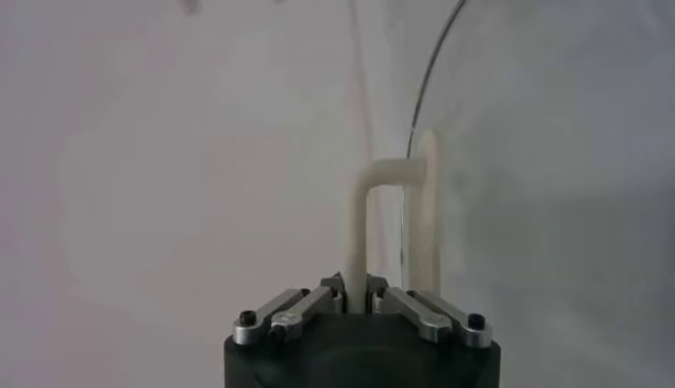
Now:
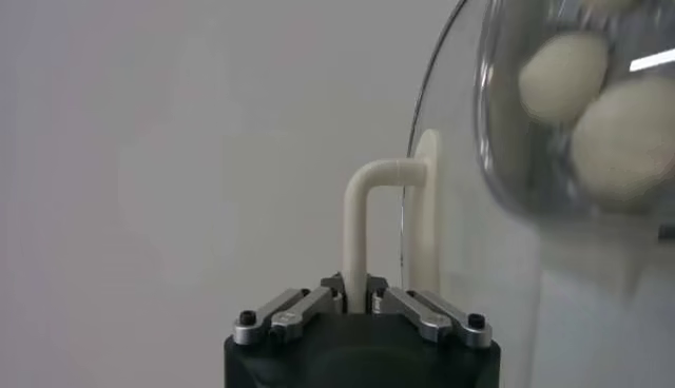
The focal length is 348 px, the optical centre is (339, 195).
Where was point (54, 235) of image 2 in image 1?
out of view
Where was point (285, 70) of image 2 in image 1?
out of view
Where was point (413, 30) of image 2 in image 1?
out of view
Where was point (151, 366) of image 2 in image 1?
out of view
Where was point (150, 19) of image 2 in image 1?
out of view
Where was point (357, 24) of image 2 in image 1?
out of view
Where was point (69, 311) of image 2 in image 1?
out of view
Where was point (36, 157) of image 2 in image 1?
out of view
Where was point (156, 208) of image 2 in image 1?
out of view
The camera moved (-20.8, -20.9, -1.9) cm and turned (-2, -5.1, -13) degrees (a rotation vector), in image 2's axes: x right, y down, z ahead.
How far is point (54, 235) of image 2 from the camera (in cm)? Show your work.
In image 1: out of view, so can't triangulate
Depth by eye ≈ 54.3 cm
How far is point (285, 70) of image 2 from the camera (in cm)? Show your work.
In image 1: out of view, so can't triangulate
Depth by eye ≈ 56.1 cm
